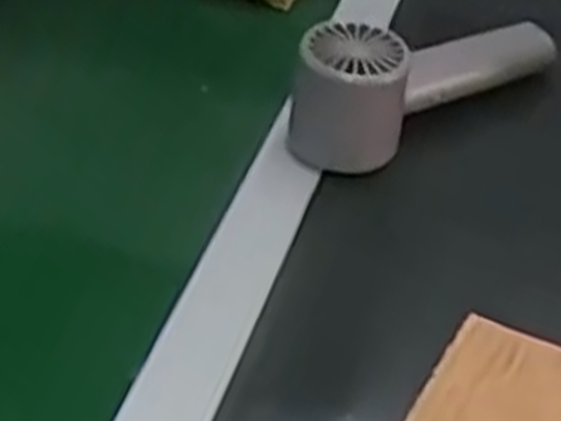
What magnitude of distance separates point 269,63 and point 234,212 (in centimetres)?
12.8

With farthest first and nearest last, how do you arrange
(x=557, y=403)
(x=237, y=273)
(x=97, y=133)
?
(x=97, y=133), (x=237, y=273), (x=557, y=403)

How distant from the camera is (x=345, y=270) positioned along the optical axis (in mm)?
645

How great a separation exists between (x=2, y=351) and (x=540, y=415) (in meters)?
0.226

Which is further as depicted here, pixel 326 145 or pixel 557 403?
pixel 326 145

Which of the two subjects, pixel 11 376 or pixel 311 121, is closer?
pixel 11 376

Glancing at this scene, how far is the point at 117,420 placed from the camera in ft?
1.520

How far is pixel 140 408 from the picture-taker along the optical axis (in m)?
0.463

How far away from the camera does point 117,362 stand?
48.5 cm

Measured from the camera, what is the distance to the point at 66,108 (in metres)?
0.637

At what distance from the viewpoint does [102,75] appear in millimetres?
655

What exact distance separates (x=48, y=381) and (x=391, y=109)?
196mm

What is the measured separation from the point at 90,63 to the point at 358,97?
20.5 centimetres

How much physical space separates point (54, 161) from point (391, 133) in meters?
0.184

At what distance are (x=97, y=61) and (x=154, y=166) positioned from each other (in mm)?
102

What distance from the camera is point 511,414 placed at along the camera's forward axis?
43.1 centimetres

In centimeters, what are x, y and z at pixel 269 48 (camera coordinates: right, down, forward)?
(-0.6, -9.1, 62.5)

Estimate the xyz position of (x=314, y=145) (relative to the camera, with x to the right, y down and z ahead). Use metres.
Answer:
(0.017, -0.033, 0.557)

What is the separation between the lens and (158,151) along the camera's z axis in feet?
1.967

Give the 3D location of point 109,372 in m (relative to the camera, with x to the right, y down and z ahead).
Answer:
(-0.071, 0.067, 0.479)

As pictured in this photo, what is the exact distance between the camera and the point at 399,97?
0.523 metres

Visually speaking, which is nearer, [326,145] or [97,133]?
[326,145]

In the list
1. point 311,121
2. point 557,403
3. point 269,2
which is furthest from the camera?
point 269,2
